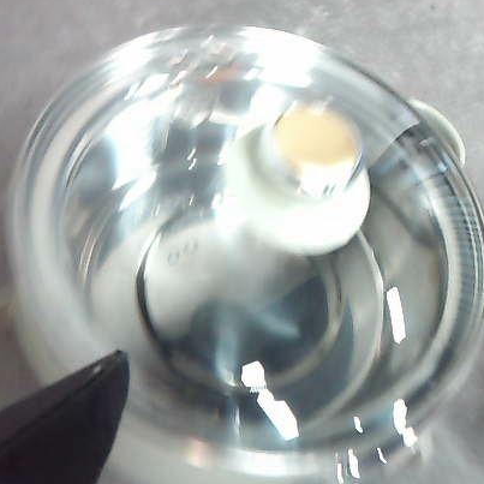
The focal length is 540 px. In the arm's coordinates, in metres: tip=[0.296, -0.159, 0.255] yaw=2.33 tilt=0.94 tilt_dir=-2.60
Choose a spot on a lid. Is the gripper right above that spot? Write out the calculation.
Lid: at (238, 215)
Spot straight below the gripper: (234, 460)
Error right in the image ~ -0.012 m
Error up in the image ~ 0.097 m
Image right, in the arm's axes = (cos(yaw), sin(yaw)) = (cos(2.33), sin(2.33)) = (-0.688, 0.725)
Image up, in the arm's axes = (-sin(yaw), cos(yaw)) = (-0.725, -0.688)
Move = error right * image right + error up * image up = -0.012 * (-0.688, 0.725) + 0.097 * (-0.725, -0.688) = (-0.062, -0.075) m
Goal = tip + move = (0.296, -0.159) + (-0.062, -0.075) = (0.234, -0.234) m
Length of the move = sqrt((-0.062)**2 + (-0.075)**2) = 0.097 m
Lined up (within 0.02 m)? 0.097 >= 0.02, so no
